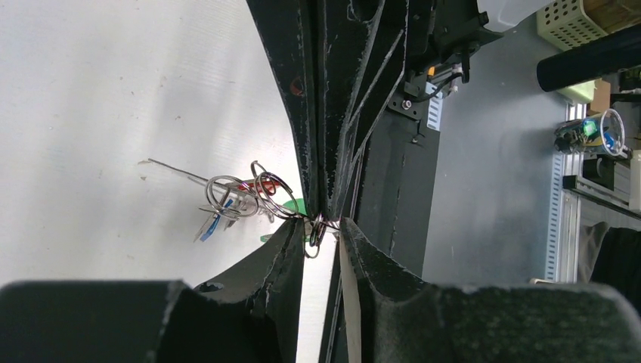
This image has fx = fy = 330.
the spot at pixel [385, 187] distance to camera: 0.469 metres.
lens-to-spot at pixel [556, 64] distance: 0.645 metres.
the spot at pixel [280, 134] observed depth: 0.397 metres.
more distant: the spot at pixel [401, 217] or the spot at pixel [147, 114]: The spot at pixel [401, 217].
